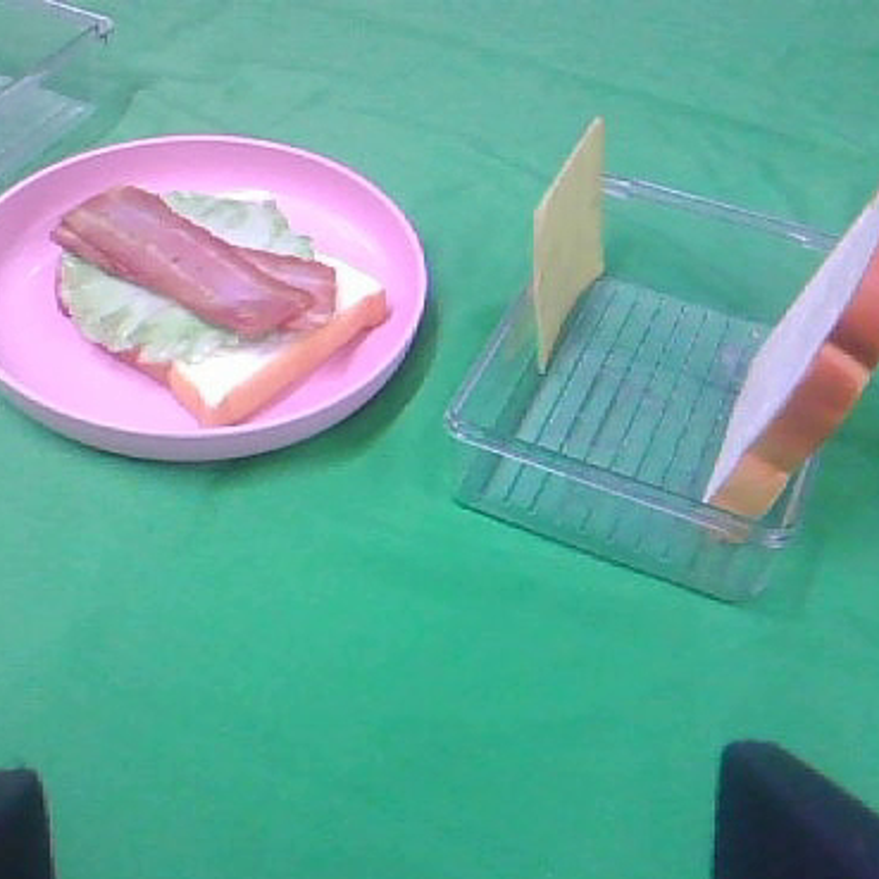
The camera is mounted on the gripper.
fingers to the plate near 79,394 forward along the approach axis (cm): 38.8
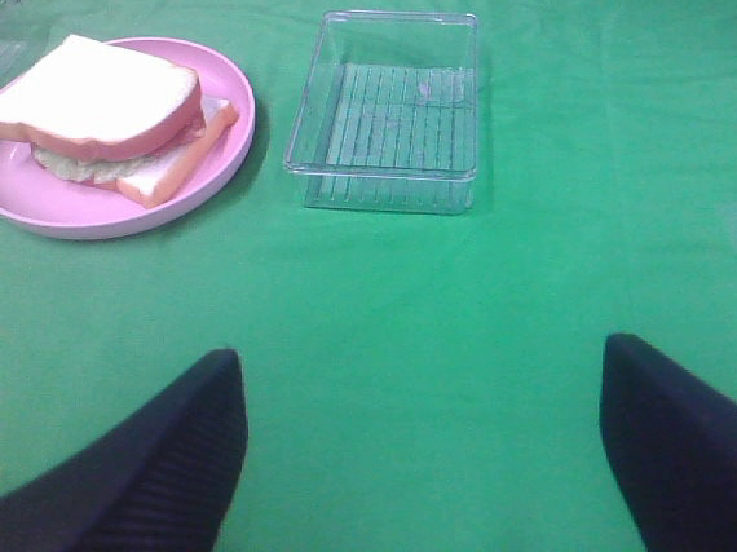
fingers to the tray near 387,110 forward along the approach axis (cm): 43.4
